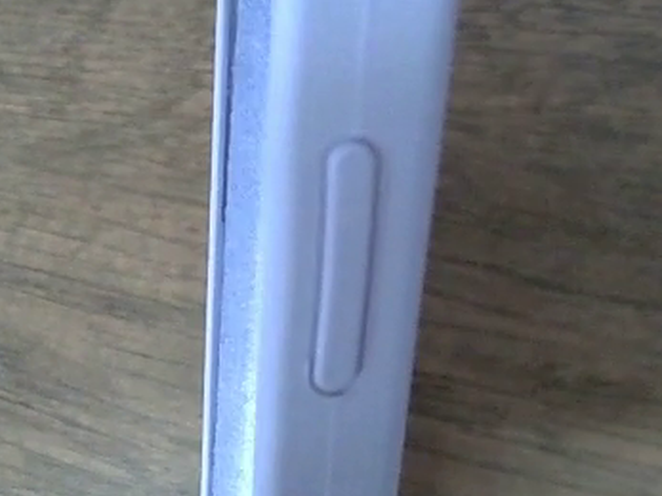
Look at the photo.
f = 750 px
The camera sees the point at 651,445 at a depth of 121 mm.
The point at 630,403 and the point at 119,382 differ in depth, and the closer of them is the point at 630,403.
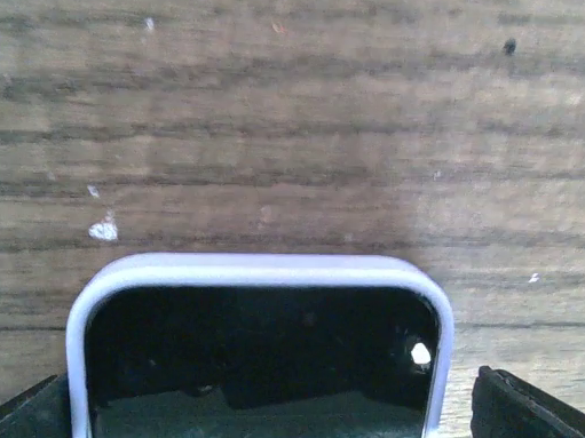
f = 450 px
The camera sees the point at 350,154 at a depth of 91 mm.
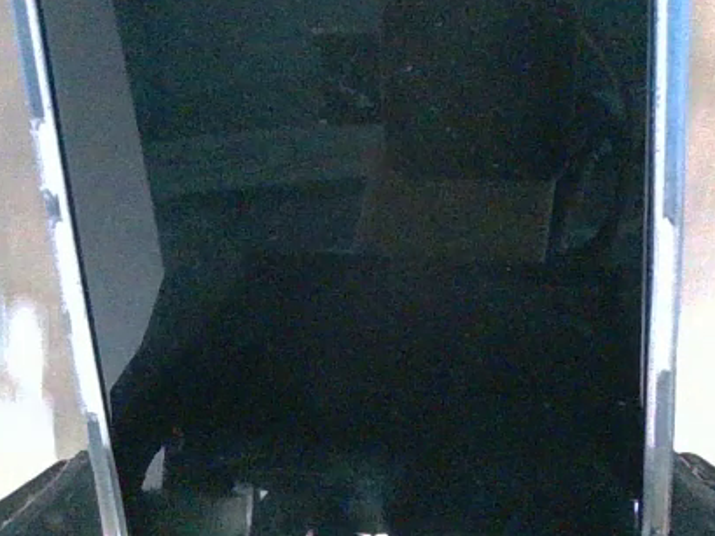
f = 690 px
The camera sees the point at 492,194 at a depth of 82 mm.
